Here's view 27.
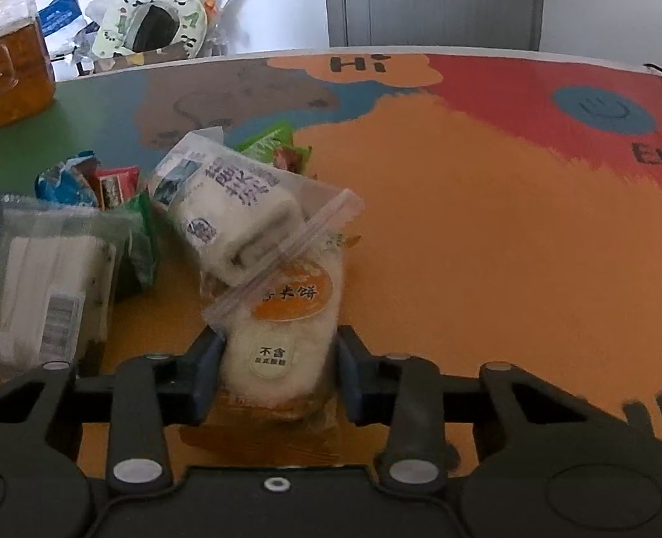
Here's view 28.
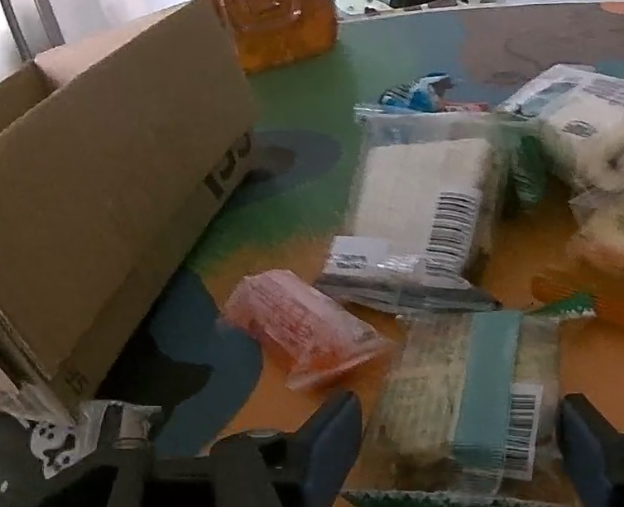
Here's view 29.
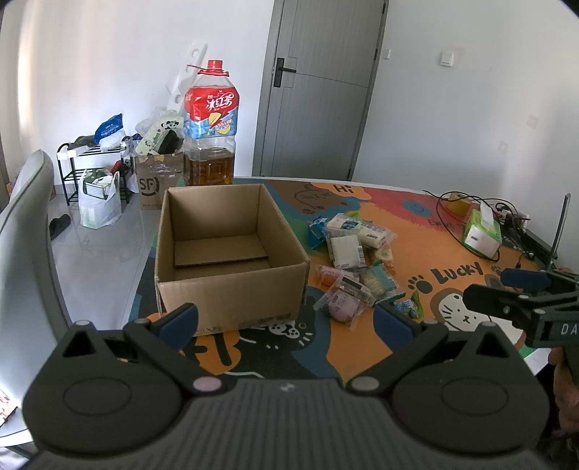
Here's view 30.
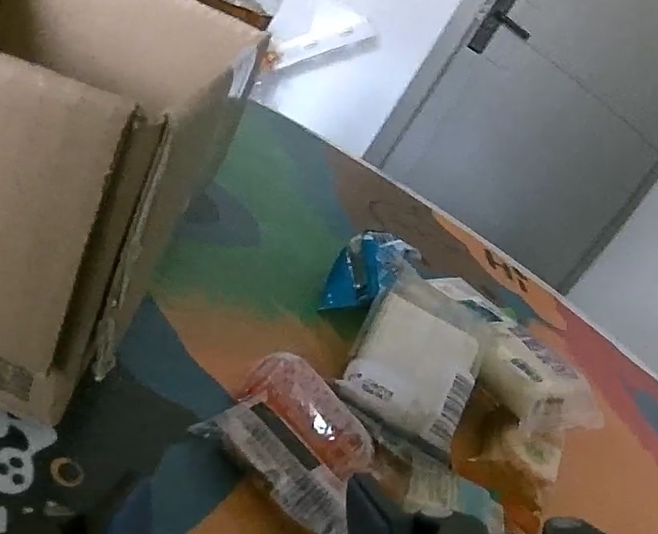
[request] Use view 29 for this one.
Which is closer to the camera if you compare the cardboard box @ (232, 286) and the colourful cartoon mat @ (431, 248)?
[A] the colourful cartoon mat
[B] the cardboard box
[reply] B
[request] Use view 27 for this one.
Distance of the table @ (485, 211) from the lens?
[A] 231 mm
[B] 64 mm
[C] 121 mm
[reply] A
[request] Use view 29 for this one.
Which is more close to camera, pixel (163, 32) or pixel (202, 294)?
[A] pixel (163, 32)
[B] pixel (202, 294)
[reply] B
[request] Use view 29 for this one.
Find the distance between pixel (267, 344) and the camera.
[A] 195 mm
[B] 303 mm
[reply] B
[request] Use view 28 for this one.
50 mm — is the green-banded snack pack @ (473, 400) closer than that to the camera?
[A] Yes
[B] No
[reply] B
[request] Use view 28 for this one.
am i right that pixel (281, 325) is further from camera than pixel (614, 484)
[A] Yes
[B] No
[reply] A
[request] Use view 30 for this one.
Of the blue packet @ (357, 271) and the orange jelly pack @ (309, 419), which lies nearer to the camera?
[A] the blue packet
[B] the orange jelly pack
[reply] B
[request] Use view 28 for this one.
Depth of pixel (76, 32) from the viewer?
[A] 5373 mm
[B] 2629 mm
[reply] B
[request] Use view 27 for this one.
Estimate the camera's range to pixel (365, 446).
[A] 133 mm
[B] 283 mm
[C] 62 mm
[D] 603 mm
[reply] A
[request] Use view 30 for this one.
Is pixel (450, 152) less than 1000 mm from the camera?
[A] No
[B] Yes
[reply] A
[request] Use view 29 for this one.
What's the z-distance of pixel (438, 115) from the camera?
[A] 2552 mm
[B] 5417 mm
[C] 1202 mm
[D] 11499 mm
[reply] C
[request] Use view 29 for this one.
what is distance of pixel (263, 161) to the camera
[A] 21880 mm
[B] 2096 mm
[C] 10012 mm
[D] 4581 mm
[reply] B
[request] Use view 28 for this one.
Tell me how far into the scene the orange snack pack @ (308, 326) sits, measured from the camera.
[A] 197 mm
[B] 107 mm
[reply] A
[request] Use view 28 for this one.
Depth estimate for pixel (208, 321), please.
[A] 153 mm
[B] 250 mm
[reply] B
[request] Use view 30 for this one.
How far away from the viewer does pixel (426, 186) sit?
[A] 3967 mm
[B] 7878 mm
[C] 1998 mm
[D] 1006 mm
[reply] C
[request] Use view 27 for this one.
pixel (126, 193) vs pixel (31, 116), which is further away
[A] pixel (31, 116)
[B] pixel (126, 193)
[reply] A
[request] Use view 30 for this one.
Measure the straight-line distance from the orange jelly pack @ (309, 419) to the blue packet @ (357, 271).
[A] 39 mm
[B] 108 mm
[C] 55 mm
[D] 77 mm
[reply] B
